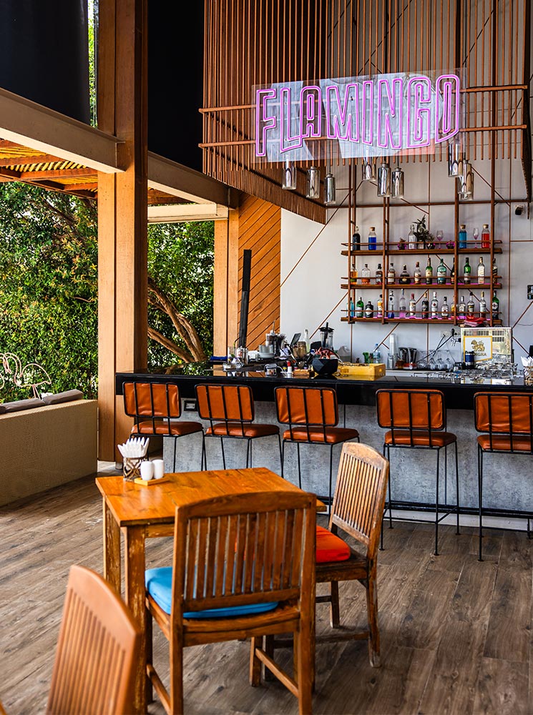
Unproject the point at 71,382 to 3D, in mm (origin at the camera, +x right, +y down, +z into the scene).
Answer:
(-3578, 465, 13625)

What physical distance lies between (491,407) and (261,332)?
6.27m

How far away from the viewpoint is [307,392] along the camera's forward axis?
5.22 meters

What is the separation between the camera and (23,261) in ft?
41.8

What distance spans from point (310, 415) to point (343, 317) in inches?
180

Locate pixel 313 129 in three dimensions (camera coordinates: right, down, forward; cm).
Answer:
(39, -191, 622)

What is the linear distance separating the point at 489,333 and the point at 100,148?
3997 mm

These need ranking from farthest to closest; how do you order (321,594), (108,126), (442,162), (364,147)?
1. (442,162)
2. (108,126)
3. (364,147)
4. (321,594)

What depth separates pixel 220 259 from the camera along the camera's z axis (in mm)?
10977

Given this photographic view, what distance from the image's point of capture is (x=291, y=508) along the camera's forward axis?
248 cm

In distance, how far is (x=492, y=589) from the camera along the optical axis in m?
4.30

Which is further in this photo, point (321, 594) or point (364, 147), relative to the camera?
point (364, 147)

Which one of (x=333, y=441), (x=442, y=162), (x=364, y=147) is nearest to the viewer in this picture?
(x=333, y=441)

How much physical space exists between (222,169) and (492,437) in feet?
11.6

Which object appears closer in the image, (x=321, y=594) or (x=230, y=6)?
(x=321, y=594)

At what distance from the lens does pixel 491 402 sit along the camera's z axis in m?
4.80

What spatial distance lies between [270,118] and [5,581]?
4.24 m

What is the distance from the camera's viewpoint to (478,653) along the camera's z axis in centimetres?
344

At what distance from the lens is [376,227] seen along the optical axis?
952 cm

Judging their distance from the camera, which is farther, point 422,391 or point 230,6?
point 230,6

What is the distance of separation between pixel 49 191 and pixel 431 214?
23.3 feet

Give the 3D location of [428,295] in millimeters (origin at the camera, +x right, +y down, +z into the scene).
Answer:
(2020, -770, 9250)

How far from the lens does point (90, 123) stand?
7.33 metres
